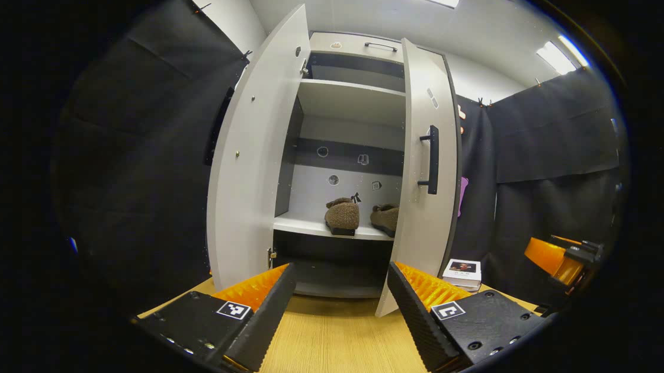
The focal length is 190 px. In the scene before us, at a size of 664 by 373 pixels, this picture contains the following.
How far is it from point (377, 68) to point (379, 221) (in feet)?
1.852

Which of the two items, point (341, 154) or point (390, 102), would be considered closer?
point (390, 102)

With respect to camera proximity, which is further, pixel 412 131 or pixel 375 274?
pixel 375 274

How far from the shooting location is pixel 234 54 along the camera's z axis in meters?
0.804

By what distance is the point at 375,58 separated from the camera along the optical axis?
1.505 feet

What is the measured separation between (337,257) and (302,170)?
0.408 metres

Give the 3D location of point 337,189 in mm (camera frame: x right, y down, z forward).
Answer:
(20, 14, 710)

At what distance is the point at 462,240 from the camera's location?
953 millimetres

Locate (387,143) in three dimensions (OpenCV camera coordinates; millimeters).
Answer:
(213, -189, 696)

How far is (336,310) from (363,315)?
87 mm

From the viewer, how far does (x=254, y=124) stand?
10.48 inches

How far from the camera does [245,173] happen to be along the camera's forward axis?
0.884ft

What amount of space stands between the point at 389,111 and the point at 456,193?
367 mm

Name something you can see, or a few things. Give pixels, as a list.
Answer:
- tabletop (338, 346)

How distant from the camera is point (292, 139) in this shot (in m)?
0.596

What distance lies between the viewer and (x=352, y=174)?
70.7 centimetres

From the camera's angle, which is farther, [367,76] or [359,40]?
[367,76]

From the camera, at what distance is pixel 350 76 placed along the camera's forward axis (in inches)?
23.18
